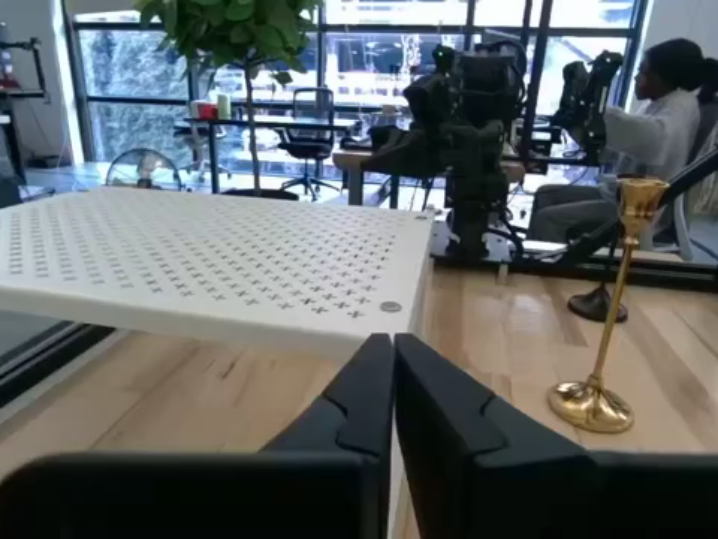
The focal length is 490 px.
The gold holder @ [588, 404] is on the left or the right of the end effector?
right
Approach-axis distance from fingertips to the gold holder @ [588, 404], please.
0.246 m
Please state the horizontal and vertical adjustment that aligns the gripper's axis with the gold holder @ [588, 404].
right: 0.188 m / down: 0.184 m
